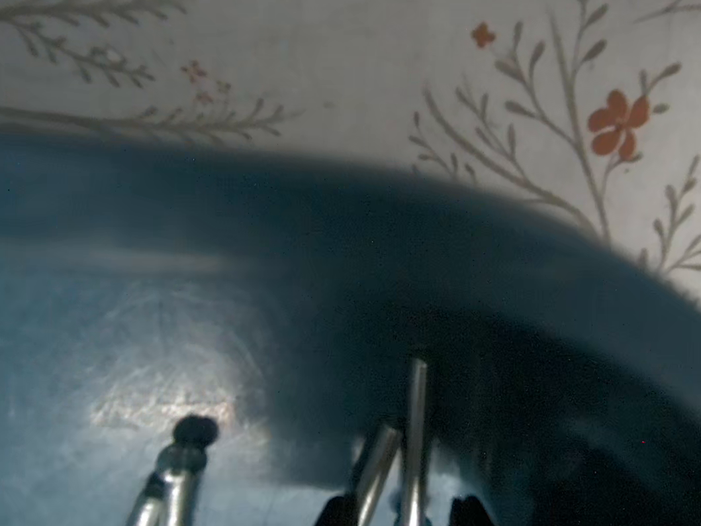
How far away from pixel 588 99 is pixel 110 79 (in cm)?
9.1

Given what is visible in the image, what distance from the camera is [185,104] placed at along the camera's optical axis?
8.8cm

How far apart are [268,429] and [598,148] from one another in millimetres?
89

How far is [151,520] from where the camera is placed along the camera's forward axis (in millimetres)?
101

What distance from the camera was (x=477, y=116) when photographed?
8.7cm

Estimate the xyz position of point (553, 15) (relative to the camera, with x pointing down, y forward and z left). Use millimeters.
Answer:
(-45, 82, -39)

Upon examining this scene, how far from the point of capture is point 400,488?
0.10m

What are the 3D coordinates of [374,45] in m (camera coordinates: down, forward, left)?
(-0.038, 0.084, -0.005)

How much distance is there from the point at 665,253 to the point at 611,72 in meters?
0.04

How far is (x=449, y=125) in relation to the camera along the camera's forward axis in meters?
0.09

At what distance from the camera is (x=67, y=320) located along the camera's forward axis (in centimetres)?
9.0

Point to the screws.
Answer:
(417, 426)

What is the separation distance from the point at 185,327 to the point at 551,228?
7.7 centimetres

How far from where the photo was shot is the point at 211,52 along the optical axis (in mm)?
85

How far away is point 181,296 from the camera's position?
90 mm
